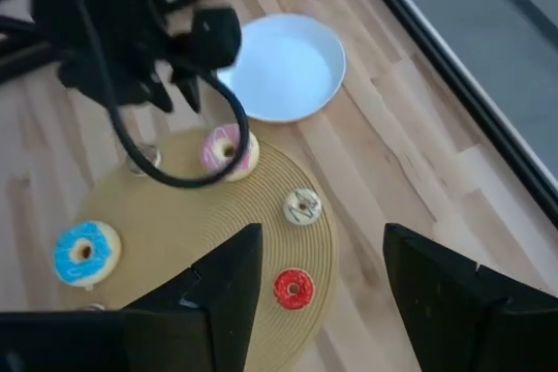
Question: Project the fingertip-to-pink donut @ [220, 144] vector onto the approach axis: how long is it? Answer in a sentence.
Answer: In the pointing direction, the distance still to close between the jaws and the pink donut @ [220, 144] is 36.2 centimeters.

Question: Operator check: the pink donut @ [220, 144] left or right of TCP? Answer in a sentence.
Answer: The pink donut @ [220, 144] is positioned to the gripper's left.

Question: how far forward along the approach axis is the pale donut @ [303, 206] relative to the finger tips
Answer in a sentence.
Answer: The forward distance from the fingertips along the gripper's axis to the pale donut @ [303, 206] is 31.1 centimeters.

Question: How far left or right should I steer the arm to line up with the pale donut @ [303, 206]? Answer in a sentence.
Answer: For the fingers to line up with the pale donut @ [303, 206], the hand should shift 0.5 centimeters to the left.

